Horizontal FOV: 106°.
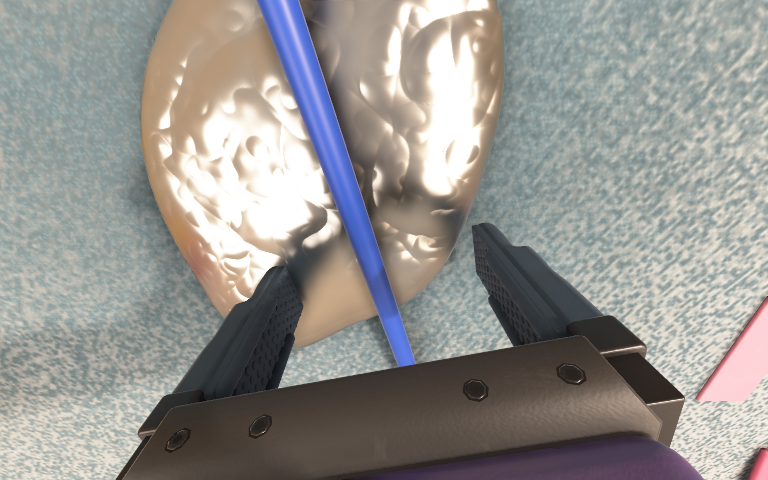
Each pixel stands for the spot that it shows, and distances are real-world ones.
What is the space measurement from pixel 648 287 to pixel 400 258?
0.551 ft

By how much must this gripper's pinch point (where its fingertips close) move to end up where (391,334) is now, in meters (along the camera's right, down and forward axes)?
(0.005, 0.039, 0.014)

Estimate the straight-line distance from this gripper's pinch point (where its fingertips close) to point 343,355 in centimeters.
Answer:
8.9

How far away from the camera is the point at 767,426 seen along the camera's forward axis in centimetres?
25.2

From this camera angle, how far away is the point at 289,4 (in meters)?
0.08

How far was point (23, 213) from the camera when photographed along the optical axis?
157 mm

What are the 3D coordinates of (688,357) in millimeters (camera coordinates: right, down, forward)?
(224, 86, 215)

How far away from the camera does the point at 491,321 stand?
196 mm

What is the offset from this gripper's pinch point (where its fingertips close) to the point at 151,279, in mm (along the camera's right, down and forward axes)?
(-139, 9, 23)

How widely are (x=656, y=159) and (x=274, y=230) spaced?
19.9 cm

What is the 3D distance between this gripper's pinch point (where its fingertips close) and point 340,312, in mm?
39

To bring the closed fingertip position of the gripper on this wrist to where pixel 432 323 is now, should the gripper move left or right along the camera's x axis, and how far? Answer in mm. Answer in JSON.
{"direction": "right", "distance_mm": 33}

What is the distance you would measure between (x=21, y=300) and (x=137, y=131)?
0.467 feet

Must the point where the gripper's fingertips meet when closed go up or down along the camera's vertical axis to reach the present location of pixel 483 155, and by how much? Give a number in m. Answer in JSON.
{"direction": "up", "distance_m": 0.052}

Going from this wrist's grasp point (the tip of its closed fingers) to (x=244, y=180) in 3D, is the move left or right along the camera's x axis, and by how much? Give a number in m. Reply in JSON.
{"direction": "left", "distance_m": 0.061}

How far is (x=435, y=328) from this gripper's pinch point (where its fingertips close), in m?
0.07

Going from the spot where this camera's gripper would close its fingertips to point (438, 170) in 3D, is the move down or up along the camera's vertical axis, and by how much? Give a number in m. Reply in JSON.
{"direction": "up", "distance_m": 0.045}

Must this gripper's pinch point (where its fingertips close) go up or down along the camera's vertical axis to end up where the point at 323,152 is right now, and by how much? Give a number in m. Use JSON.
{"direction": "up", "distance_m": 0.047}

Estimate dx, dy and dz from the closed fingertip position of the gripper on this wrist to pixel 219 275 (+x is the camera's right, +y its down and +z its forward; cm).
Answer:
(-8.7, 0.4, 0.3)

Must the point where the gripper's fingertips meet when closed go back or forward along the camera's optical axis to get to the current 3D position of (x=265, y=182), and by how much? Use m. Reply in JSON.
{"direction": "back", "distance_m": 0.024}
